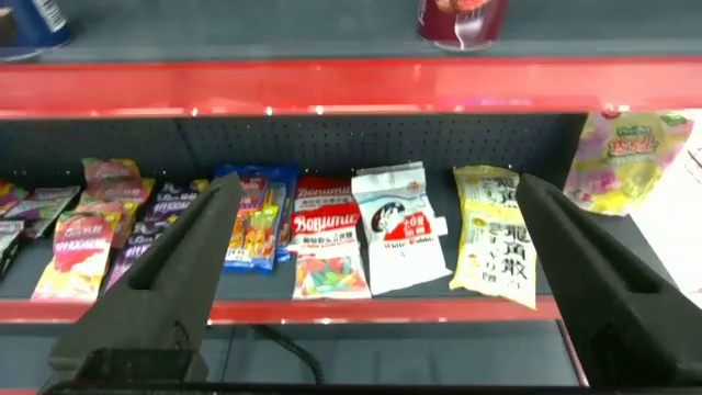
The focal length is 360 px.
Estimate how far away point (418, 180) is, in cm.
68.4
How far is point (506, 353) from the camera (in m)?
0.91
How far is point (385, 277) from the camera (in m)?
0.60
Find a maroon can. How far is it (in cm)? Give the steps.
Pixel: (461, 20)
Edge pixels: (418, 25), (500, 25)
Apparent span = 500 - 418 = 82 px
Actual span ≈ 6.0 cm
Distance = focal length × actual span / apparent span = 360 × 6.0 / 82 = 26.3 cm
